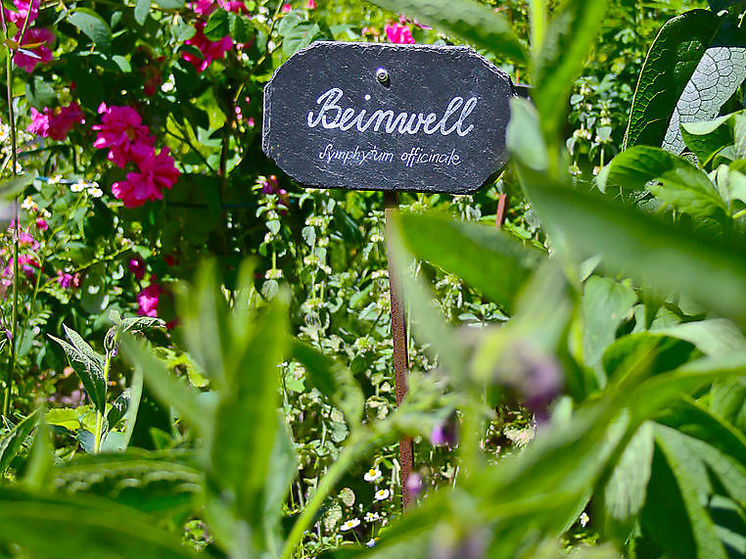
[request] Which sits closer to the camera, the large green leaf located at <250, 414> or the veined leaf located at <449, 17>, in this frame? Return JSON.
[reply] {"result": "large green leaf"}
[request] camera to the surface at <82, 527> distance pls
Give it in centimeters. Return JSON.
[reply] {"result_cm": 59.6}
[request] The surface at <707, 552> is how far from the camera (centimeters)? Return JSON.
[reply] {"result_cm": 72.7}
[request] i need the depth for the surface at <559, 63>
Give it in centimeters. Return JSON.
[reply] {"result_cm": 68.8}
